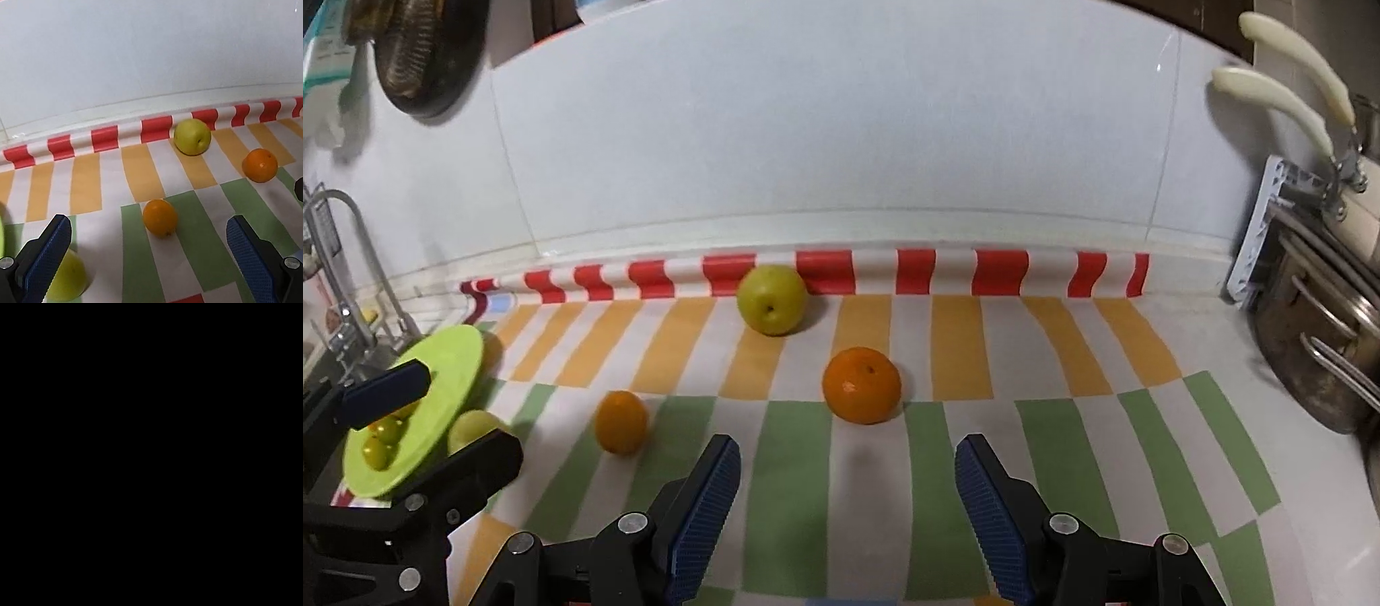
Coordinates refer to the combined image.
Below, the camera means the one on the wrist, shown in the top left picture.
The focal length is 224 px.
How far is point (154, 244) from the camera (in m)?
0.201
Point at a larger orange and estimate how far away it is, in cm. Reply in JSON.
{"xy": [260, 165], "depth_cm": 23.6}
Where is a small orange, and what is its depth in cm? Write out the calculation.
Position in the image: (159, 217)
Edge pixels: (152, 199), (167, 236)
Size in the image = √((167 − 152)² + (236 − 199)²) = 40 px
Actual size ≈ 3.7 cm
Depth = focal length × actual size ÷ size in the image = 224 × 3.7 ÷ 40 = 20.7 cm
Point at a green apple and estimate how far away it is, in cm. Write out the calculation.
Position in the image: (192, 137)
Edge pixels: (173, 137), (211, 137)
Size in the image = 211 − 173 = 38 px
Actual size ≈ 5.0 cm
Depth = focal length × actual size ÷ size in the image = 224 × 5.0 ÷ 38 = 29.5 cm
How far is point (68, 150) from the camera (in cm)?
31.3
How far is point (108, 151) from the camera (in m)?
0.323
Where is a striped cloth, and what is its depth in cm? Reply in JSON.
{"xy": [188, 274], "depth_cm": 17.4}
